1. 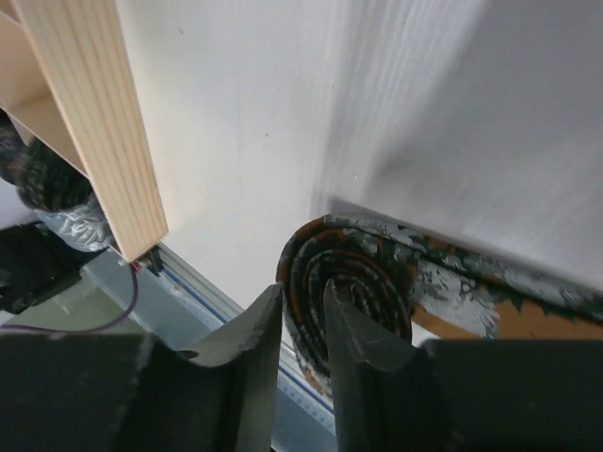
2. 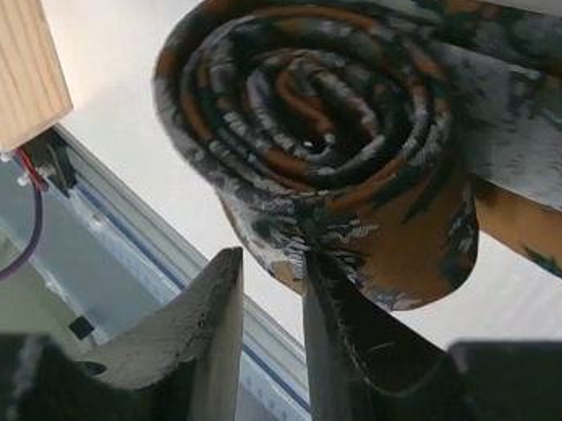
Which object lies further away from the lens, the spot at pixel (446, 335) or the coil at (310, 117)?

the spot at pixel (446, 335)

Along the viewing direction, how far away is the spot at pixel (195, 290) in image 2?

10.5 cm

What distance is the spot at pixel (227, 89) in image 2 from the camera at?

14.5 cm

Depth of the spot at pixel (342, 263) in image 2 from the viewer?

13.7 cm

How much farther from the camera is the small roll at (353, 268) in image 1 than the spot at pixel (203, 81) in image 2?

3.0 cm

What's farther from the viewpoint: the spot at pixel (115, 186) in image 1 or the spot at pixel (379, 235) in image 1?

the spot at pixel (115, 186) in image 1

